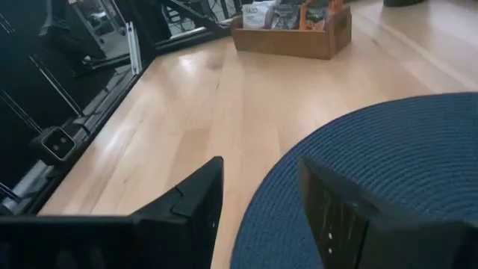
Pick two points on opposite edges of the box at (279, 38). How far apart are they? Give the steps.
Physical span ≈ 24.6 cm
Edges: (234, 43), (350, 31)
Span in the image = √((350 - 234)² + (43 - 31)²) = 117 px
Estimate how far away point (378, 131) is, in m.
0.261
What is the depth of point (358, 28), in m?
0.483
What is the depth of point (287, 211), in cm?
21.9
